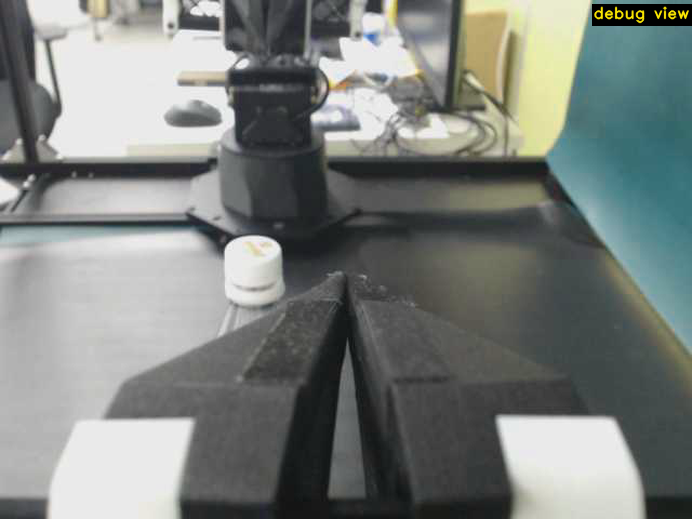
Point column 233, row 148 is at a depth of 77.5cm.
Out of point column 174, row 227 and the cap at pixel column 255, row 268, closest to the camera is the cap at pixel column 255, row 268.
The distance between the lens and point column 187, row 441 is 7.9cm.
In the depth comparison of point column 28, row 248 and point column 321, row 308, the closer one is point column 321, row 308.
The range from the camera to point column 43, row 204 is 87.0cm.
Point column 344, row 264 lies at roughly 76.7cm from the camera.
